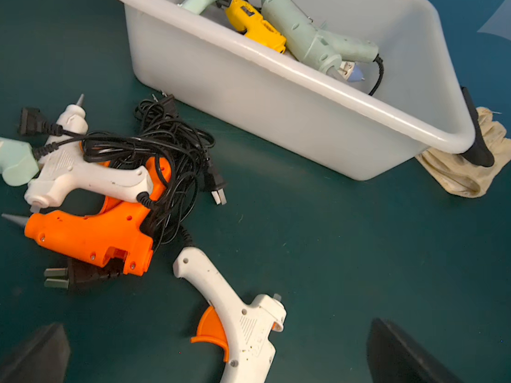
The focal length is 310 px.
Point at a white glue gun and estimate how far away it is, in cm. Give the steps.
Pixel: (236, 324)
Endpoints: (197, 331), (284, 309)
Size in pixels = √((284 − 197)² + (331 − 309)²) = 90 px
Physical size ≈ 7.5 cm
Depth = focal length × physical size / size in pixels = 310 × 7.5 / 90 = 25.8 cm
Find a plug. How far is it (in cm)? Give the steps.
Pixel: (214, 182)
Endpoints: (214, 164), (215, 201)
Size in pixels = √((215 − 214)² + (201 − 164)²) = 37 px
Physical size ≈ 3.7 cm
Depth = focal length × physical size / size in pixels = 310 × 3.7 / 37 = 31.0 cm
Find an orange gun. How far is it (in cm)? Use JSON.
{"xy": [101, 238], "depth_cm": 24.1}
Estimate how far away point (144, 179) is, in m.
0.250
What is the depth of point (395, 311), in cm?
31.6
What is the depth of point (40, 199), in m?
0.247
